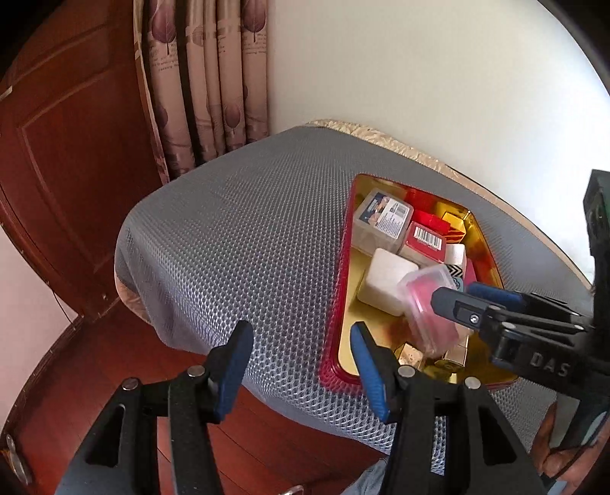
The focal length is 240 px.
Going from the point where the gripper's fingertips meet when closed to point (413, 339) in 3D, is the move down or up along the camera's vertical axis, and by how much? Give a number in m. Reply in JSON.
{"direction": "down", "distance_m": 0.041}

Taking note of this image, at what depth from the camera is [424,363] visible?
179 millimetres

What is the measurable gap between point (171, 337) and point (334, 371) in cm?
42.3

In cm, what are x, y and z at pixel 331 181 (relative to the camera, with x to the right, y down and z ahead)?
(5.1, -13.3, 36.5)

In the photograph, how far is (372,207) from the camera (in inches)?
10.26

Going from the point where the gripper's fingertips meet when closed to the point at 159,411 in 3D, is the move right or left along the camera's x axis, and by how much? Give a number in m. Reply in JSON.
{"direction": "left", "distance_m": 0.051}

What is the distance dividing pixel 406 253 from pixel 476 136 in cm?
47.2

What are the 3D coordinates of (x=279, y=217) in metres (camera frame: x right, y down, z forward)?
(-0.027, -0.056, 0.297)

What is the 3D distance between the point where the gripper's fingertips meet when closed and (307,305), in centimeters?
9.2

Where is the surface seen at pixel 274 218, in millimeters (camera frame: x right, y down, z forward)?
(-33, -55, 295)

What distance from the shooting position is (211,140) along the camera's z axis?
0.665m

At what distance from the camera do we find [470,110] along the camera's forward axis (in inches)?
14.10

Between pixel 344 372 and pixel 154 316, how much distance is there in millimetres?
410

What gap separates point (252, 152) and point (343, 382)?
0.429 meters

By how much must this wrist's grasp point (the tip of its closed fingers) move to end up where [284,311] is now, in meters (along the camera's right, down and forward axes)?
(-0.014, 0.012, 0.085)

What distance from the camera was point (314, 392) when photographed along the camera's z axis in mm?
173

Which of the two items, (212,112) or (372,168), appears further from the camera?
(212,112)

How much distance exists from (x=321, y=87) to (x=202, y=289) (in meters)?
0.686

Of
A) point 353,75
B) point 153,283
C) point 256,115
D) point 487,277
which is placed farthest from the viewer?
point 256,115

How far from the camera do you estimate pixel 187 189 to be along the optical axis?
33.4 centimetres

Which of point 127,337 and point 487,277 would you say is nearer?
point 487,277

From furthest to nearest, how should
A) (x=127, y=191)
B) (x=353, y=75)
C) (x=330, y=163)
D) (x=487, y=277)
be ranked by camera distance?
(x=127, y=191)
(x=353, y=75)
(x=330, y=163)
(x=487, y=277)

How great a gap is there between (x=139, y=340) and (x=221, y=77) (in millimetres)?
989

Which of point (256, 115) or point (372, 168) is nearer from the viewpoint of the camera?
point (372, 168)

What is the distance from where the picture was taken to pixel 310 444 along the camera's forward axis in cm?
55.7

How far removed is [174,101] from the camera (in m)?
0.478

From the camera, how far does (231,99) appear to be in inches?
24.10
